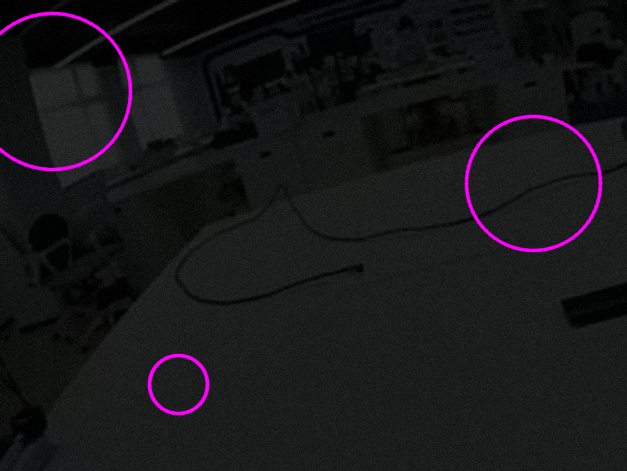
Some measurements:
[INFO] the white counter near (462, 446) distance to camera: 32.4 centimeters
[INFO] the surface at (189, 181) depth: 351.1 centimeters
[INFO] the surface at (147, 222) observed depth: 312.6 centimeters
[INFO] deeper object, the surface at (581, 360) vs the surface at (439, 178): The surface at (439, 178)
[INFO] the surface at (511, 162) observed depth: 92.1 centimeters
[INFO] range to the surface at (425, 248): 68.0 centimeters
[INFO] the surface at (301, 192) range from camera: 286.4 centimeters
